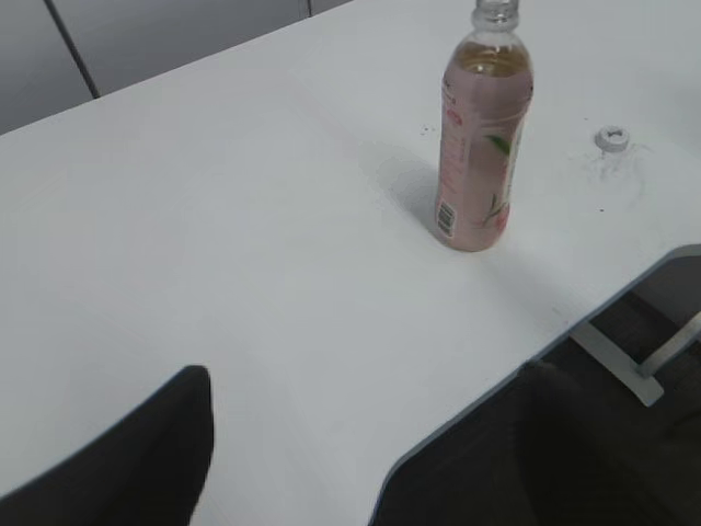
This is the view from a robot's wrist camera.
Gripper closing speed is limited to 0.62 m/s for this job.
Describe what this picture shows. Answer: A plastic bottle with a pinkish label stands on a white surface, with dark gripper fingers at the bottom edge and a dark opening at the lower right.
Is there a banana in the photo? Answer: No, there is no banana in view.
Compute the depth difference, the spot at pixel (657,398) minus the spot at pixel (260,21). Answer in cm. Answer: Along the viewing axis, the spot at pixel (657,398) lies beyond the spot at pixel (260,21) by 37.1 centimeters.
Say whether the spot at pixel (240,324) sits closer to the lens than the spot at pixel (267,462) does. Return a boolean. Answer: False
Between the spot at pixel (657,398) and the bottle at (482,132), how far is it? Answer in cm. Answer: The spot at pixel (657,398) lies at a distance from the bottle at (482,132) of about 106.3 centimeters.
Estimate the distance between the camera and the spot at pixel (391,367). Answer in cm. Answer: The spot at pixel (391,367) lies at roughly 39.9 centimeters from the camera.
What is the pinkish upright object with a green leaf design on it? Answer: It is a plastic drink bottle.
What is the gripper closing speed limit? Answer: 0.62 m/s
